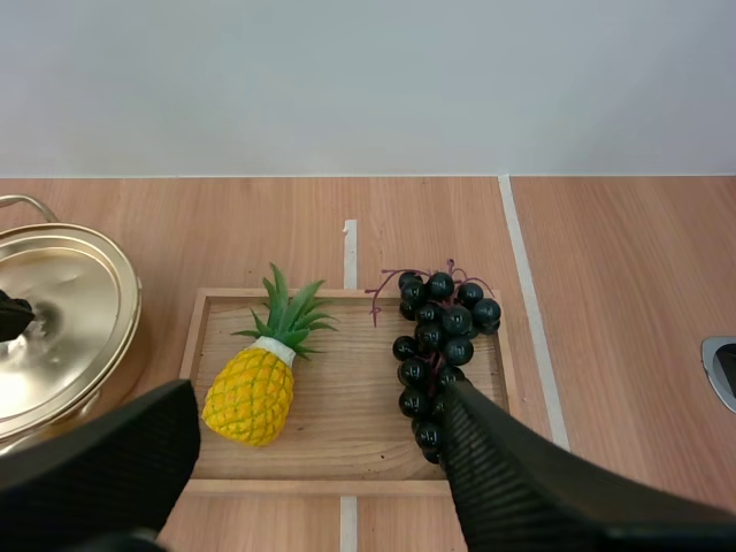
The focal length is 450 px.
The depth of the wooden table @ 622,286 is 415 millimeters.
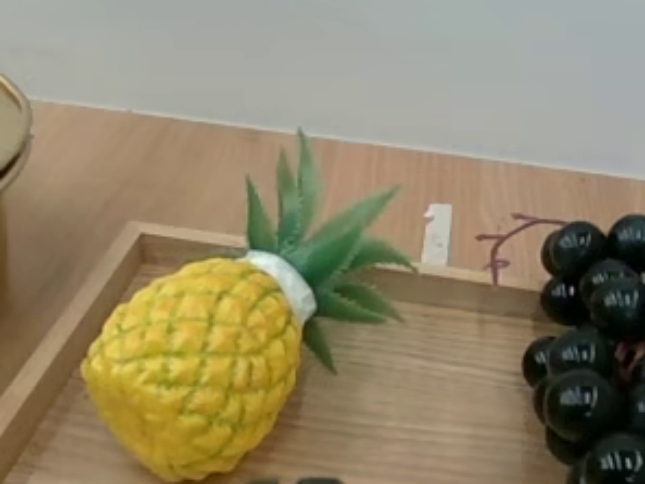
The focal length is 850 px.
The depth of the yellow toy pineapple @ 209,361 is 236 millimeters.
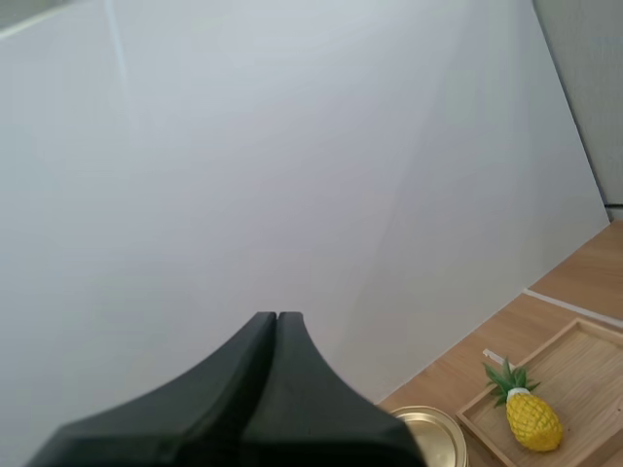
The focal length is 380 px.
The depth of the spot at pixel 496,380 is 554 millimeters.
